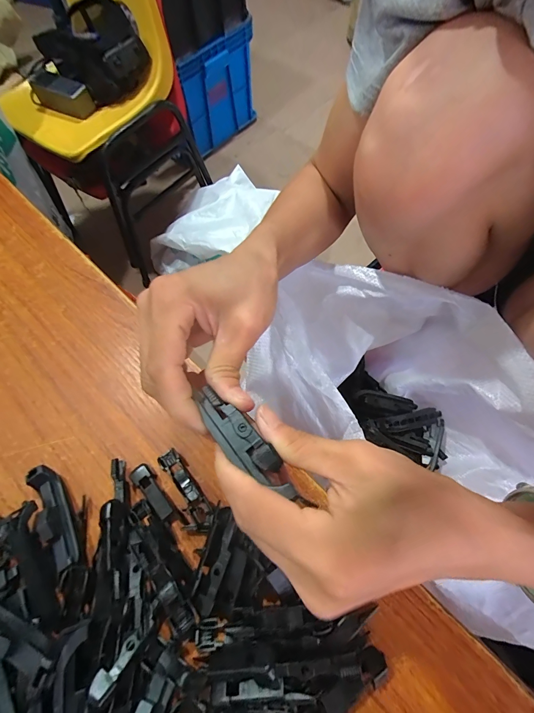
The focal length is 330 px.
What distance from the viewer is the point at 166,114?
77.6 cm

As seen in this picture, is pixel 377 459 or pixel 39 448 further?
pixel 39 448

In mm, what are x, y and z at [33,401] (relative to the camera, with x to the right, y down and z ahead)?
(-190, 37, 265)

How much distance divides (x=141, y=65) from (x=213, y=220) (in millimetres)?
361

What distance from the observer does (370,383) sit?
446 mm

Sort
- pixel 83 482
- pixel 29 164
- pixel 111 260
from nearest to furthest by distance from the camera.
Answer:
pixel 83 482
pixel 29 164
pixel 111 260

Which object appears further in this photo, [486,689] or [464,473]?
[464,473]

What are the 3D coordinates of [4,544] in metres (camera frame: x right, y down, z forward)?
(-0.178, 0.127, 0.221)

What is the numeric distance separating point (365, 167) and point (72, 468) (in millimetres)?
289

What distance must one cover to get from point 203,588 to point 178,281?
0.18 meters

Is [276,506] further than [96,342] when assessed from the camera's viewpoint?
No

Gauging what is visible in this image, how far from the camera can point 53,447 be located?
9.85 inches

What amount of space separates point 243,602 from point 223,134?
1489mm

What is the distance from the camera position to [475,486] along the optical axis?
1.170ft

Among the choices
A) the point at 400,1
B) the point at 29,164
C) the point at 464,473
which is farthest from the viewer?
the point at 29,164

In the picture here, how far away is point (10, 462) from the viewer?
24.7cm

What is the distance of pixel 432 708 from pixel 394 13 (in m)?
0.38

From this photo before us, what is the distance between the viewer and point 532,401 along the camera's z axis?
256 millimetres

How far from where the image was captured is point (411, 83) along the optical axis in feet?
0.56

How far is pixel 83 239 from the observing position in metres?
1.09

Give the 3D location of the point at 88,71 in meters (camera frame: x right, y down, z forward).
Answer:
(-0.404, -0.646, 0.741)

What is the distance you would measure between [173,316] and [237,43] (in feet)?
4.75

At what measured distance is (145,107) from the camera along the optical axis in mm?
743
